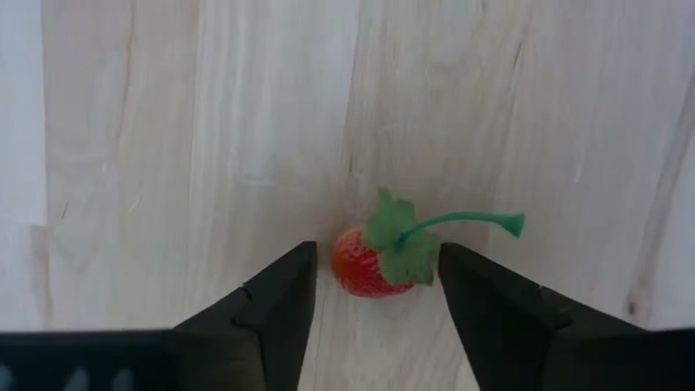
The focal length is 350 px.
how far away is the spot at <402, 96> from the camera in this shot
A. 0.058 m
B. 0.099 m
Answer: B. 0.099 m
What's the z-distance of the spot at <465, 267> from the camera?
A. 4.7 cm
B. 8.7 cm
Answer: B. 8.7 cm
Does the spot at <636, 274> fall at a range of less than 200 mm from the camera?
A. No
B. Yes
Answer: B. Yes
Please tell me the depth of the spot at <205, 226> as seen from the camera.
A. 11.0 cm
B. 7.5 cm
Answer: A. 11.0 cm
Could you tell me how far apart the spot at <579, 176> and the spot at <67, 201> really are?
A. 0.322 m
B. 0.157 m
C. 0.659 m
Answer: B. 0.157 m
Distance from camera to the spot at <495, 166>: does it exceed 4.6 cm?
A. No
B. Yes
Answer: B. Yes
